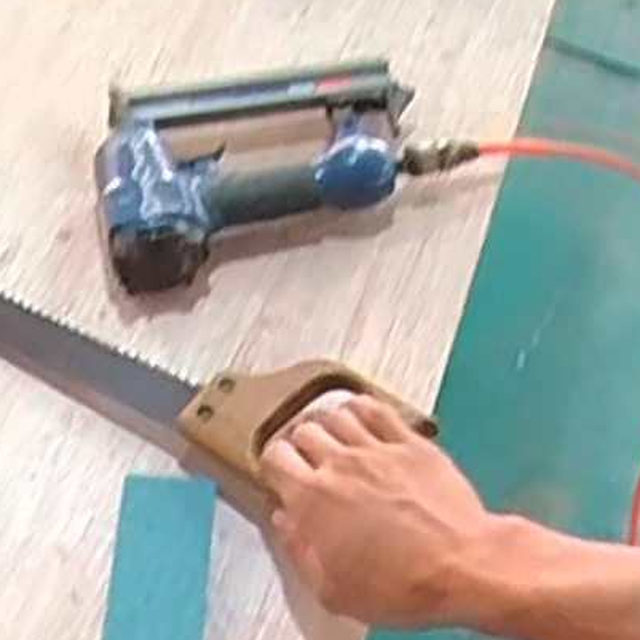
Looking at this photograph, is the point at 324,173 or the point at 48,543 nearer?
the point at 48,543

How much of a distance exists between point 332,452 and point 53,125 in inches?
14.42

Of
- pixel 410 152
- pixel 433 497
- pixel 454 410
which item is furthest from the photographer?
pixel 454 410

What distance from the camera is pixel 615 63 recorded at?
2.067m

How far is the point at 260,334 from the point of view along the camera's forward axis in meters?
0.707

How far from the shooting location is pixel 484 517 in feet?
1.798

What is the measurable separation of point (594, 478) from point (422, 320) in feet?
3.317

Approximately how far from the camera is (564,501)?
65.29 inches

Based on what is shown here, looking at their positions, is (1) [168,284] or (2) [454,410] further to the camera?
(2) [454,410]

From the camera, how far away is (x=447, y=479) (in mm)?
570

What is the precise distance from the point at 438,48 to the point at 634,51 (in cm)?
132.3

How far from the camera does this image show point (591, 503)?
1664 millimetres

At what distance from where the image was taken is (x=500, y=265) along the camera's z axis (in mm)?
1719

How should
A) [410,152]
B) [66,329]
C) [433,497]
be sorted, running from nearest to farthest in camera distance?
[433,497] < [66,329] < [410,152]

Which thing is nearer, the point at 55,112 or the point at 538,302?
the point at 55,112

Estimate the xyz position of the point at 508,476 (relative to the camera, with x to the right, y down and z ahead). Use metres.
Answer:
(0.267, 0.221, 1.655)

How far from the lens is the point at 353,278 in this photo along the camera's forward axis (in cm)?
74.0

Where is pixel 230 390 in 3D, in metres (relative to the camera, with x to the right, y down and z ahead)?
(-0.051, 0.040, 0.655)

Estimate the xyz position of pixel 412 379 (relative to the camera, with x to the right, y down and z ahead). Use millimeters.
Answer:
(55, 35, 696)

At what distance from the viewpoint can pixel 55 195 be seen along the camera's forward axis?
2.543 feet

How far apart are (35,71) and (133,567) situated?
405mm

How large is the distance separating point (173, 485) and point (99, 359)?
0.292ft

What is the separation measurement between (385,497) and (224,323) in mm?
202
